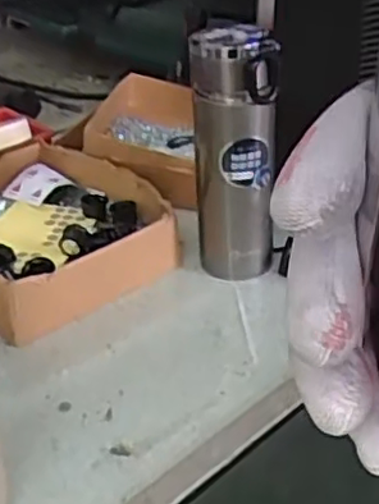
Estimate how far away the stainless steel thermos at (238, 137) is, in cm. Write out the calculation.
Opposite edges: (234, 24), (234, 281)
Actual span across the line of sight ≈ 20.8 cm
Apparent span = 281 − 24 = 257 px
Focal length ≈ 750 px
Depth = focal length × actual span / apparent span = 750 × 20.8 / 257 = 60.7 cm
